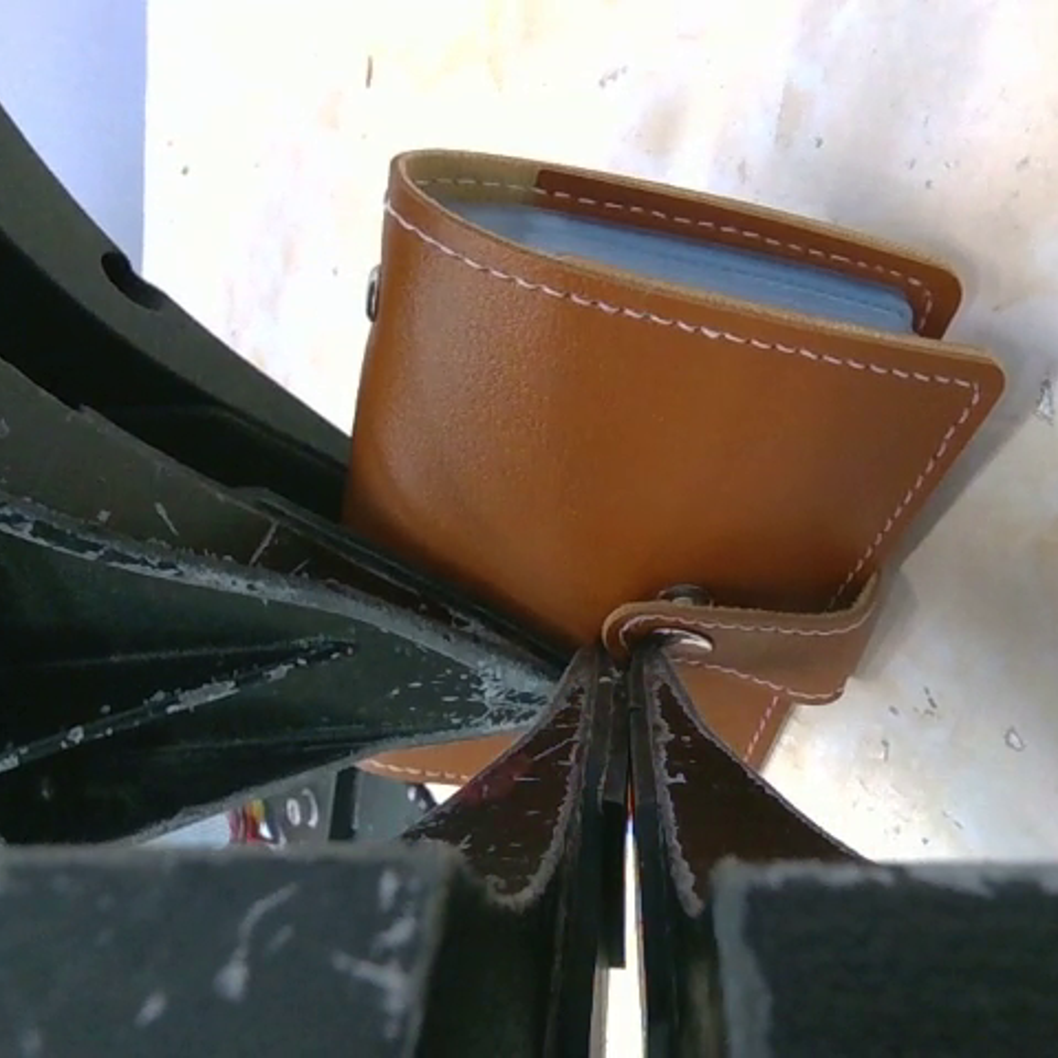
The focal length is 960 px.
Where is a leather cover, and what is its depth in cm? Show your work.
Position in the image: (635, 435)
Endpoints: (382, 266), (896, 540)
Size in the image = √((896 − 382)² + (540 − 266)²) = 582 px
True size ≈ 7.5 cm
Depth = focal length × true size ÷ size in the image = 960 × 7.5 ÷ 582 = 12.4 cm
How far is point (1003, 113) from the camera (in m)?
0.12
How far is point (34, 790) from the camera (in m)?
0.12
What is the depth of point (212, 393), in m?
0.12
